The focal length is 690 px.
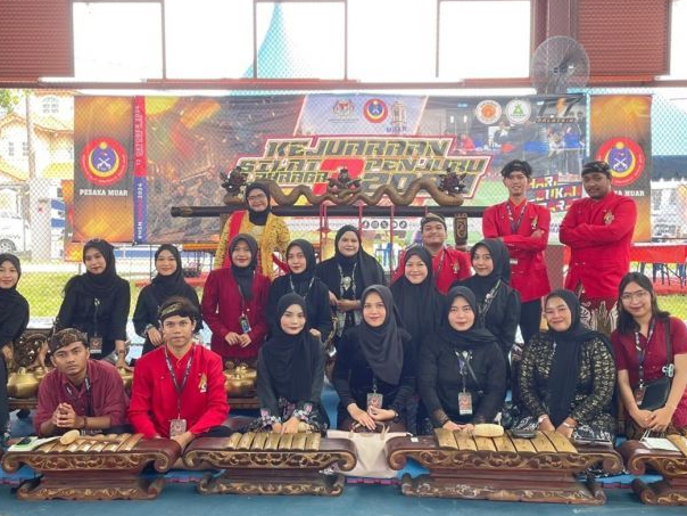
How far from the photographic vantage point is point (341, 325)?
534cm

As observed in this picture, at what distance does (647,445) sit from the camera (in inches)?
147

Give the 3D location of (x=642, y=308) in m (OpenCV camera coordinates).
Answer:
(1.83, 0.31, 4.31)

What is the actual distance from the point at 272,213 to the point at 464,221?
5.27ft

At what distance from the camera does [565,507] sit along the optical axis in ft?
12.1

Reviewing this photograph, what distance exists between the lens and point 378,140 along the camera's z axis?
8648 millimetres

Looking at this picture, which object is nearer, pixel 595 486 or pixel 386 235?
pixel 595 486

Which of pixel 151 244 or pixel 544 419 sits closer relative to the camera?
pixel 544 419

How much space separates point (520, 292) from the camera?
537 cm

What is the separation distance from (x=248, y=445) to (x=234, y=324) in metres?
1.69

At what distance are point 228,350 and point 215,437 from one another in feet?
4.78

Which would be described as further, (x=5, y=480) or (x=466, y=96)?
(x=466, y=96)

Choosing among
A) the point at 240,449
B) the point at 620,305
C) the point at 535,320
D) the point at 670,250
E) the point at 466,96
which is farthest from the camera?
the point at 670,250

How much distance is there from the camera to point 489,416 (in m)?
4.23

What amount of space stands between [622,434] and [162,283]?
351 centimetres

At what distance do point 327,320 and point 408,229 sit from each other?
3.87m

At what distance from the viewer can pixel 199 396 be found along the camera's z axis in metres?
4.10

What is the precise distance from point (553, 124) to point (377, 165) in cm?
220

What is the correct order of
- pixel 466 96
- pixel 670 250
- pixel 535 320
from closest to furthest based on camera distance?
pixel 535 320 → pixel 466 96 → pixel 670 250

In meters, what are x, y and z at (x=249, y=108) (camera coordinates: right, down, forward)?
(-1.17, -1.86, 8.62)

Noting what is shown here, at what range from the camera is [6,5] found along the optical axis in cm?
925

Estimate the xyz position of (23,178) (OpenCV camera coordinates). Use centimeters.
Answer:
(-880, -219, 1890)

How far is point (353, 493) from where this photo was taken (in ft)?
12.6
